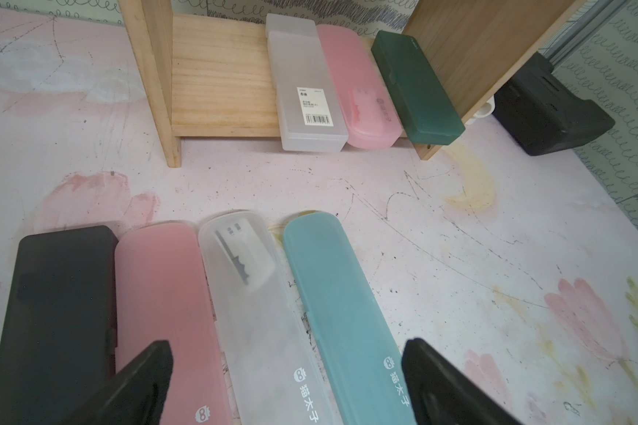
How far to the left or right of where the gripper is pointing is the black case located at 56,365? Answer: 0.172 meters left
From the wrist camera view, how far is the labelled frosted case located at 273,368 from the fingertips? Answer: 0.149 meters
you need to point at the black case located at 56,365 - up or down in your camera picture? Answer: Down
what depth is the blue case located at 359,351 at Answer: 0.244 meters
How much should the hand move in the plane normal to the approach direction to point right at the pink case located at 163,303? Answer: 0.112 meters left, then 0.080 meters down
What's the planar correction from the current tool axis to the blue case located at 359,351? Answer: 0.071 meters right, then 0.137 meters down
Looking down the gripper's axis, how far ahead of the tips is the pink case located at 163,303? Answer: 0.103 meters
